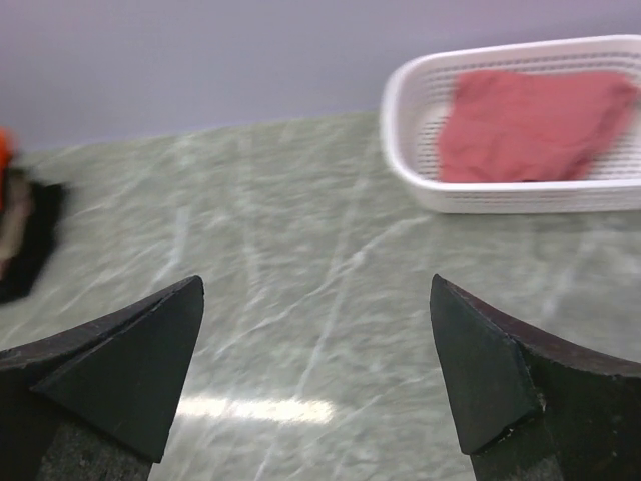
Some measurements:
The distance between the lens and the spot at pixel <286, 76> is 60.4 cm.
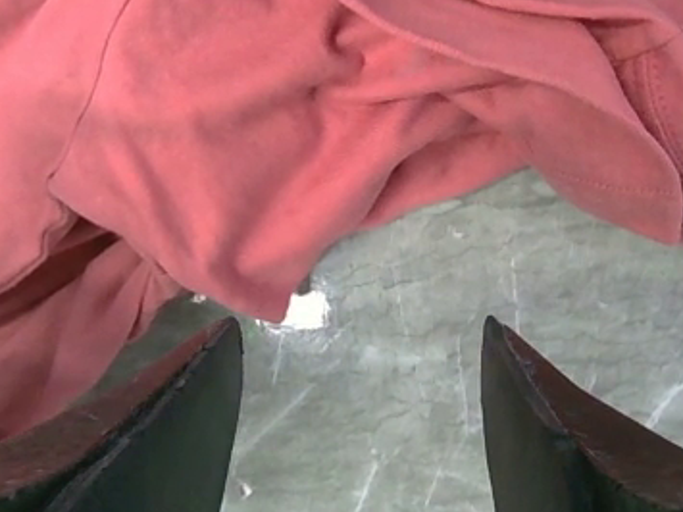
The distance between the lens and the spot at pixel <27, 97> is 25.5 cm.
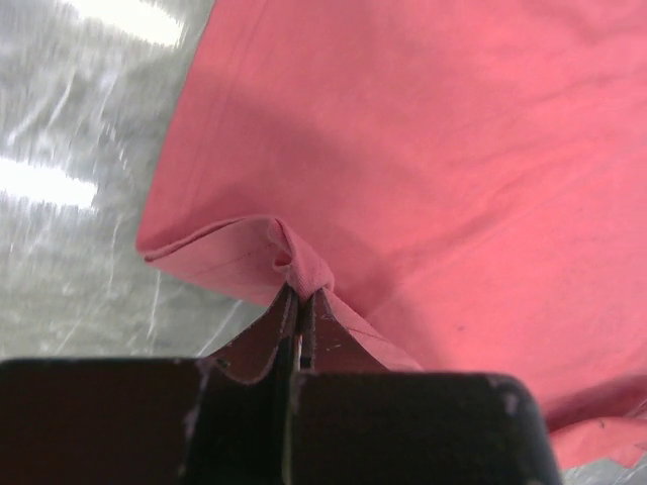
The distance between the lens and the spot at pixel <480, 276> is 29.5 cm.
